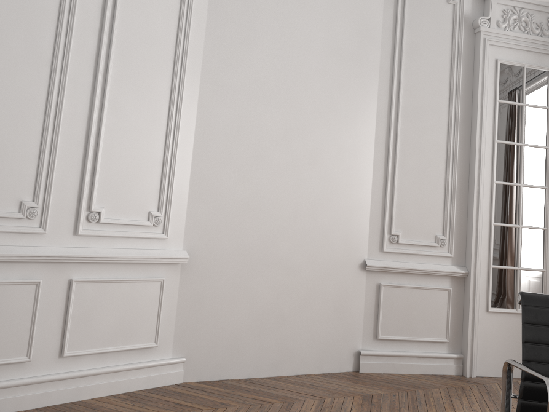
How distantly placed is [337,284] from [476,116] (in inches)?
69.0

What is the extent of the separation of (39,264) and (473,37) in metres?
3.69

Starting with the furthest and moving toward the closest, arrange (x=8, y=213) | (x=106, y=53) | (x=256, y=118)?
(x=256, y=118) → (x=106, y=53) → (x=8, y=213)

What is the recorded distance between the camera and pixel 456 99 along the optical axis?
14.3 ft

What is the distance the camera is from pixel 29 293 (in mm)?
2833

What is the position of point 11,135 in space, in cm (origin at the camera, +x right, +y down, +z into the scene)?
(-134, -36, 272)

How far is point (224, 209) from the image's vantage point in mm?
3625

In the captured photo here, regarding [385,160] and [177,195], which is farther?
[385,160]

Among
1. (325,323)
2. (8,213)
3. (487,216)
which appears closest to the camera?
(8,213)

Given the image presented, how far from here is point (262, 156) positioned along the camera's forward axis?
3.75m

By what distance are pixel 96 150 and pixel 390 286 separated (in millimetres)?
2405

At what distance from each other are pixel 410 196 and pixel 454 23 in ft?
4.88

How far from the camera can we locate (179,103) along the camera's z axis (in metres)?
3.40

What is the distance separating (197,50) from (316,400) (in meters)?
2.32

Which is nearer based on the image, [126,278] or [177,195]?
[126,278]

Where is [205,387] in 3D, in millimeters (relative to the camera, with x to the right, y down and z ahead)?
(-429, 1111, 3469)

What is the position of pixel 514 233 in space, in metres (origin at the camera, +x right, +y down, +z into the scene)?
(1.92, 0.21, 4.43)

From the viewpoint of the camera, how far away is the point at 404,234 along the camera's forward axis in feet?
14.0

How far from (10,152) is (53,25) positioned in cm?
72

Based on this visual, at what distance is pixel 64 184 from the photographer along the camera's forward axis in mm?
2932

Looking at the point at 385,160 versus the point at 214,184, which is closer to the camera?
the point at 214,184

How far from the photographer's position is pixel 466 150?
4393 millimetres

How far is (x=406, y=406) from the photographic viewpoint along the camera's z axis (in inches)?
137
